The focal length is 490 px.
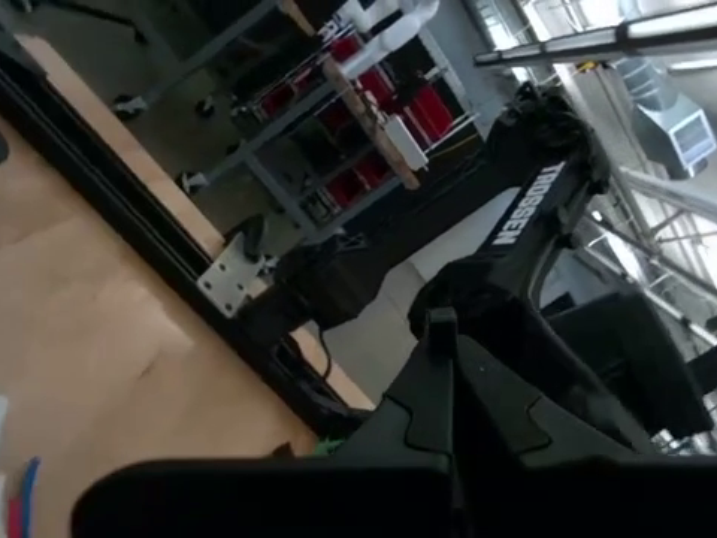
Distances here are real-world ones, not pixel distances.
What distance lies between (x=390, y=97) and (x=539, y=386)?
3482 mm

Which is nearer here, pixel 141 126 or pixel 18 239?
pixel 18 239

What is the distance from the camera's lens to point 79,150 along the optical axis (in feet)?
1.640

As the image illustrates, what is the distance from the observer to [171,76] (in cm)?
248.1

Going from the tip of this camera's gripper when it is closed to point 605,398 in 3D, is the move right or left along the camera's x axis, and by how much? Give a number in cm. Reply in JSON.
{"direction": "right", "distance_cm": 8.6}

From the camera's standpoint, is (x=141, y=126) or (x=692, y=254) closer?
(x=141, y=126)

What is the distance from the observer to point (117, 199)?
487 millimetres

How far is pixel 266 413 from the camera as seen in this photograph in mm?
503

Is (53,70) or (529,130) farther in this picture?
(53,70)

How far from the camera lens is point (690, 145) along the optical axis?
10.416 ft

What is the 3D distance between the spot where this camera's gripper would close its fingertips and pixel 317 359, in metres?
0.548

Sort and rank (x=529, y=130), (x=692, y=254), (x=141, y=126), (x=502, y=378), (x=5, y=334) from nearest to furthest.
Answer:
(x=502, y=378), (x=5, y=334), (x=529, y=130), (x=141, y=126), (x=692, y=254)

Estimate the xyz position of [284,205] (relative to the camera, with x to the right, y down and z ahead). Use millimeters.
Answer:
(-426, -372, 2911)

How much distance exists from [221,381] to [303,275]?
12.7 centimetres

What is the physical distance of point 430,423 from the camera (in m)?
0.066

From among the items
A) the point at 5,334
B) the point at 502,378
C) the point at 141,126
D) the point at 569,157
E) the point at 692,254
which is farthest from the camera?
the point at 692,254

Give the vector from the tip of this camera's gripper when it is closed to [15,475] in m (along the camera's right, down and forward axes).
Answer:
(-0.201, 0.089, 0.163)

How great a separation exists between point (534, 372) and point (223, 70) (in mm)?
3616

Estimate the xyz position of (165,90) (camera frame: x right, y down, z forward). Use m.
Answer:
(-0.957, -0.890, 2.519)

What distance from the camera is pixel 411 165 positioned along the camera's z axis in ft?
8.297

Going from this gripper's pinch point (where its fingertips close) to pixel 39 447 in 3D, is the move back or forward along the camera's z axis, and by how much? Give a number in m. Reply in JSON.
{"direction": "forward", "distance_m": 0.184}

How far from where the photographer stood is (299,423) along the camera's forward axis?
1.783ft

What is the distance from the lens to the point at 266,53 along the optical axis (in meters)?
3.281

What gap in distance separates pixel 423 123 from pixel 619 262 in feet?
8.916

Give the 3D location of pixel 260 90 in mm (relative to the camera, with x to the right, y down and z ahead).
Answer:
(-669, -1239, 3447)

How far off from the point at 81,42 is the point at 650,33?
9.165ft

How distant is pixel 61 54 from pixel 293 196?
4.276ft
